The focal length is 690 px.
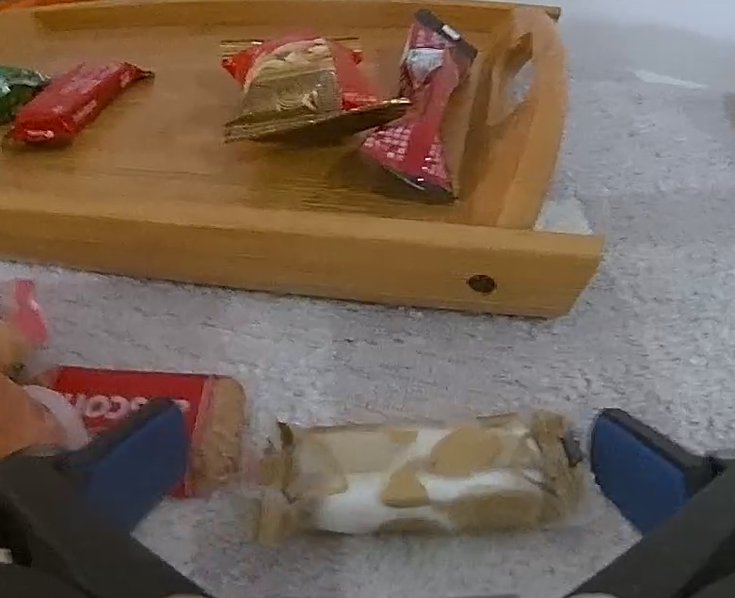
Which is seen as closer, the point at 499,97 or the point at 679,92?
the point at 499,97

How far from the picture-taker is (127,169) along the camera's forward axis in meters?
0.257

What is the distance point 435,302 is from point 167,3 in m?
0.312

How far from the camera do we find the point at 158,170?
0.255 meters

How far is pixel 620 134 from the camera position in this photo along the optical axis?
0.293 meters

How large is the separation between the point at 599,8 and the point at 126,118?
0.292 meters

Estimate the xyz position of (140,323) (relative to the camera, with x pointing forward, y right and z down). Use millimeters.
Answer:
(203, -68, 8)

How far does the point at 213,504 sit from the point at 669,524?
0.364 ft

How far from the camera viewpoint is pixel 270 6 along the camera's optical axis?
388 millimetres

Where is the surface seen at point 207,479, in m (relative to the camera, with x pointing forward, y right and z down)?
(0.157, -0.037, 0.042)

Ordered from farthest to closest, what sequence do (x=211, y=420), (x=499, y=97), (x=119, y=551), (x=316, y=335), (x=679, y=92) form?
(x=679, y=92) → (x=499, y=97) → (x=316, y=335) → (x=211, y=420) → (x=119, y=551)

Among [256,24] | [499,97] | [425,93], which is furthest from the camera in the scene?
[256,24]

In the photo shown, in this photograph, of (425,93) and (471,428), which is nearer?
(471,428)

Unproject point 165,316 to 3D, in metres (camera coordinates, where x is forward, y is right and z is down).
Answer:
(0.204, -0.060, 0.006)

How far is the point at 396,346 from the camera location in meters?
0.192

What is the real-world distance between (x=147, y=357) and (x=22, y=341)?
3.7 centimetres

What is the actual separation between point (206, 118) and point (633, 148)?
0.606ft

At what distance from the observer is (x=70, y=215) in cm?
20.1

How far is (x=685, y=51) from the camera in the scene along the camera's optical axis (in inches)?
15.04

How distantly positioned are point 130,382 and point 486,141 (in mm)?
146

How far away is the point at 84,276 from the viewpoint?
0.220m

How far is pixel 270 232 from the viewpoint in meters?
0.190
